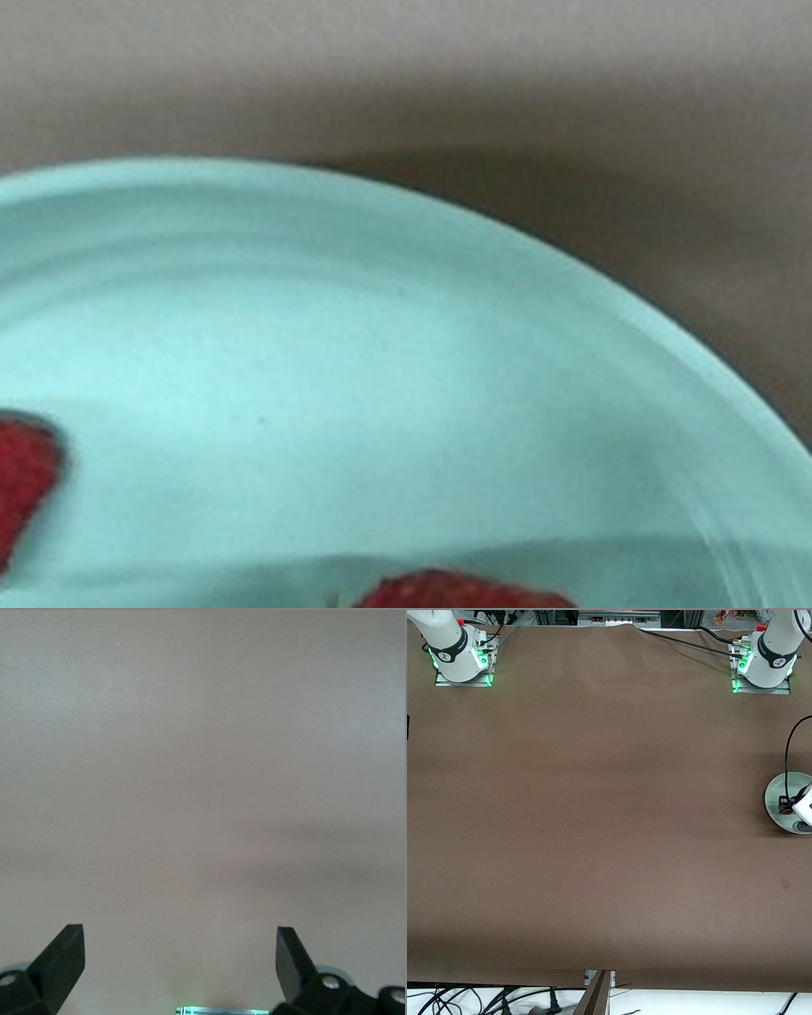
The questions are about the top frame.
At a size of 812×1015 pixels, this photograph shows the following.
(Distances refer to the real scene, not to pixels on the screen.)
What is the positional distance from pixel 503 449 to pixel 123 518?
0.194 ft

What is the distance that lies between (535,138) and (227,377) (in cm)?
5.7

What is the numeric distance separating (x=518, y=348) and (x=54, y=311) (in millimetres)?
67

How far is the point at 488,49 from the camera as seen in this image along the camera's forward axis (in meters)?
0.168

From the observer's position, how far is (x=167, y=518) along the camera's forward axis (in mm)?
190

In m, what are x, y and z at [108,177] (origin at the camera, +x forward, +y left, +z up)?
(0.152, 0.036, 0.016)

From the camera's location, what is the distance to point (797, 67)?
0.538ft

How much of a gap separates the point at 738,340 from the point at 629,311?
0.032 meters

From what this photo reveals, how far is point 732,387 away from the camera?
15.4 centimetres

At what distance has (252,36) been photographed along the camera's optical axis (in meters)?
0.171

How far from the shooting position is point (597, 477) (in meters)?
0.179

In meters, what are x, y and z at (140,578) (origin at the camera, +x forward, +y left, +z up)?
(0.194, 0.040, -0.042)

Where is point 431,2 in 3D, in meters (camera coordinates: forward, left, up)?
(0.167, -0.004, 0.042)

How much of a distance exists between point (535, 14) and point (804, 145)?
42 millimetres

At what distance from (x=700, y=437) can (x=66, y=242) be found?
90 millimetres

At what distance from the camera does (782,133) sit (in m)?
0.167

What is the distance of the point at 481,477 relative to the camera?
182 millimetres

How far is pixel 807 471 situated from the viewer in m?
0.155
